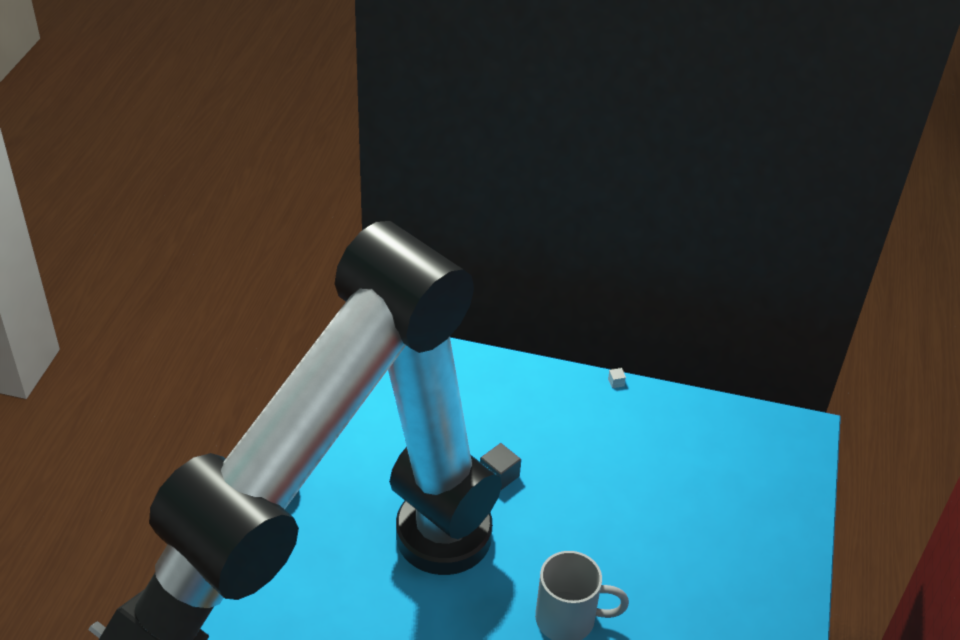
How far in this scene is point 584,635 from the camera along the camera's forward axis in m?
1.572

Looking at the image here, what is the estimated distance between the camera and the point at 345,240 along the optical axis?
339.3 cm

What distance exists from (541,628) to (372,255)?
1.874 ft

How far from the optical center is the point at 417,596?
1610 millimetres

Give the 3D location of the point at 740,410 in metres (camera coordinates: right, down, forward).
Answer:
(0.376, 0.131, 1.856)

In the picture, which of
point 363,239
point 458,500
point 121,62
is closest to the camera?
point 363,239

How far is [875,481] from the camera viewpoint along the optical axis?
9.449 feet

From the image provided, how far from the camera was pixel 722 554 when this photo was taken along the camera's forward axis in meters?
1.674

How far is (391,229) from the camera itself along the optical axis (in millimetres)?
1288

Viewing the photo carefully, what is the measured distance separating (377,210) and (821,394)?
2.522 ft

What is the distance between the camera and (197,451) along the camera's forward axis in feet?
9.394

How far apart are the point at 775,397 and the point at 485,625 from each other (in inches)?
29.16

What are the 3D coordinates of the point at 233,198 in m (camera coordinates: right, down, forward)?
(-0.671, -0.331, 3.498)

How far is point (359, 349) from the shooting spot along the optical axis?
4.051 ft

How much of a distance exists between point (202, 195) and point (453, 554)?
2.118 meters

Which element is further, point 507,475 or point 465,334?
point 465,334

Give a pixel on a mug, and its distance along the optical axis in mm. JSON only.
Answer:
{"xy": [572, 585], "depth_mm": 1606}

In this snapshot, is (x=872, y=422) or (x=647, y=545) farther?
(x=872, y=422)
